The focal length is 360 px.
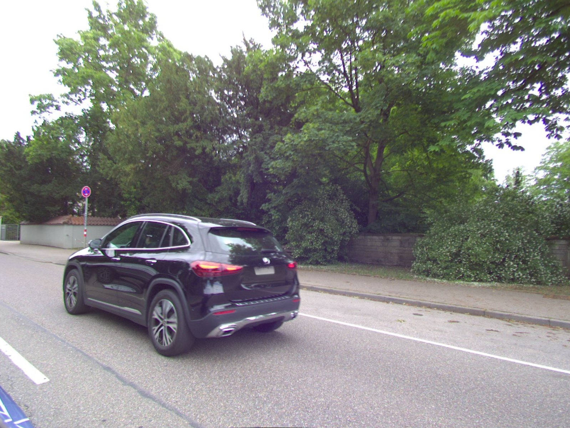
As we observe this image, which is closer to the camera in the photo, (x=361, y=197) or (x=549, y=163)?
(x=361, y=197)

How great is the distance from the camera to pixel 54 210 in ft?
72.4

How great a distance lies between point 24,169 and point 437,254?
2524cm

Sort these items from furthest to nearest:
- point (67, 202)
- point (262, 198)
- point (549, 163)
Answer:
point (549, 163) → point (67, 202) → point (262, 198)

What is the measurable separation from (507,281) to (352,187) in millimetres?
8101

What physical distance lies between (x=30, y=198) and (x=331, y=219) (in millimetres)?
20087

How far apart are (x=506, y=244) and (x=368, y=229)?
6.42 meters

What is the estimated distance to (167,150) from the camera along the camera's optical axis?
18874mm

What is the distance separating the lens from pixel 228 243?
3561mm

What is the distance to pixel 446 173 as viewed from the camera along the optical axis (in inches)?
643

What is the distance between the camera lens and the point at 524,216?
10529 millimetres

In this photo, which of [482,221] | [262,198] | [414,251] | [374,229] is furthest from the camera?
[262,198]

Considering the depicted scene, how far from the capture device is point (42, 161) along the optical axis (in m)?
21.4

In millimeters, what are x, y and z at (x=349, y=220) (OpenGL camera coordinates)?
(2525, -252, -14042)

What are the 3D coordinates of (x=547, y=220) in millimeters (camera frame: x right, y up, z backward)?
(7822, -182, -10858)

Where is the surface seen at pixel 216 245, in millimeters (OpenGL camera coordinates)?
(-704, -315, -3655)

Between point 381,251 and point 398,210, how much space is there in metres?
1.92

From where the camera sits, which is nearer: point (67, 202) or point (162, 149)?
point (162, 149)

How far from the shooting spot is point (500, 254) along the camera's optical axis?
1006cm

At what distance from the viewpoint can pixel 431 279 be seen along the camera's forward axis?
35.3 ft

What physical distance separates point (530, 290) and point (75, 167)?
28437mm

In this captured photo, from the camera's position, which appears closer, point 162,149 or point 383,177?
point 162,149

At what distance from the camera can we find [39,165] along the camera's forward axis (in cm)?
2157
